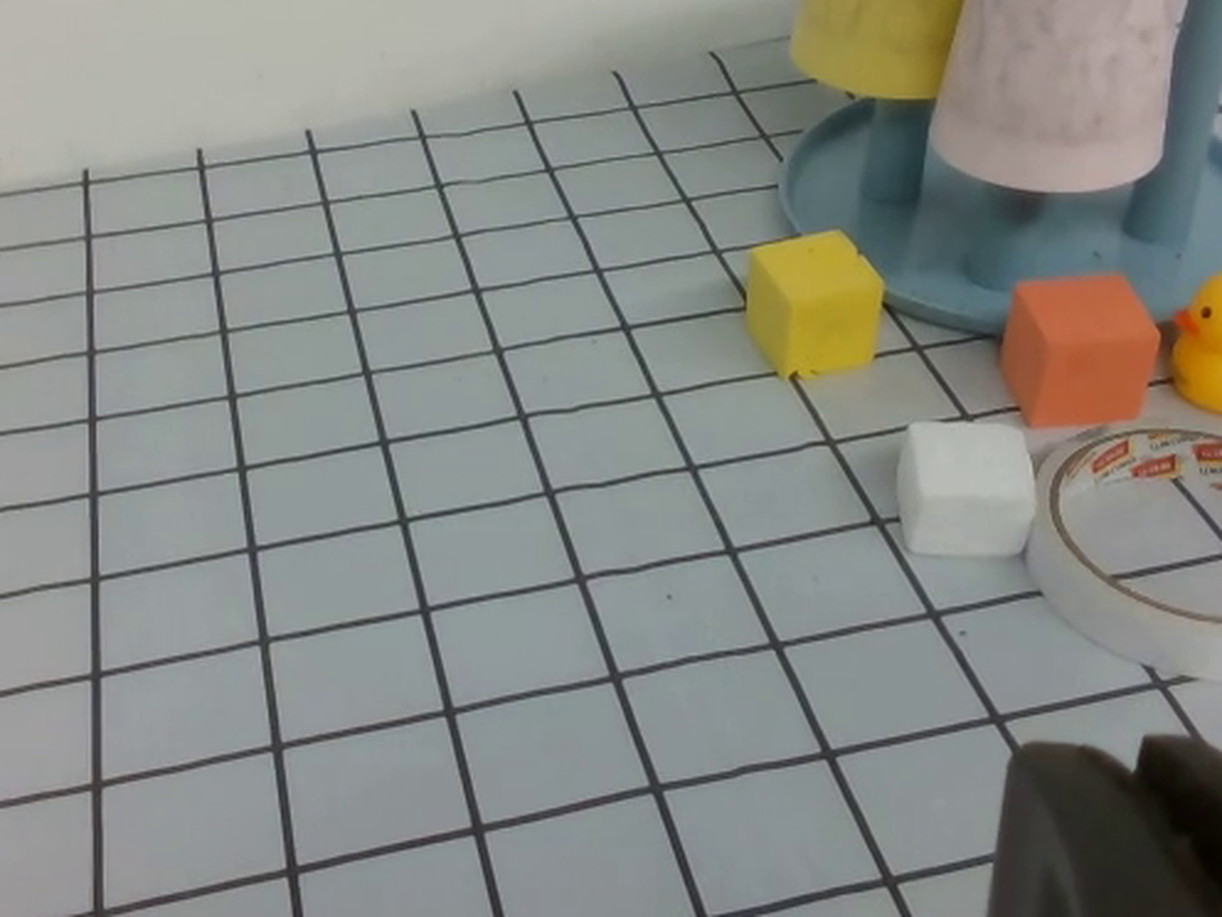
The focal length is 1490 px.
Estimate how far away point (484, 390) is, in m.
0.520
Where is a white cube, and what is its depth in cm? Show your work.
Pixel: (964, 489)
Endpoints: (898, 489), (1033, 489)
Apparent size = 1033 - 898 = 135 px
Actual size ≈ 3.8 cm
Distance = focal length × actual size / apparent size = 1490 × 3.8 / 135 = 41.9 cm
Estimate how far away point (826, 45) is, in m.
0.554
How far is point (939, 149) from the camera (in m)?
0.521
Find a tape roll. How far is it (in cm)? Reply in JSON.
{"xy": [1188, 546], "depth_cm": 45.4}
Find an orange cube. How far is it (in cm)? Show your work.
Pixel: (1082, 346)
Endpoints: (1000, 358), (1158, 346)
Apparent size = √((1158 - 1000)² + (358 - 346)²) = 158 px
Actual size ≈ 5.0 cm
Distance = focal length × actual size / apparent size = 1490 × 5.0 / 158 = 47.2 cm
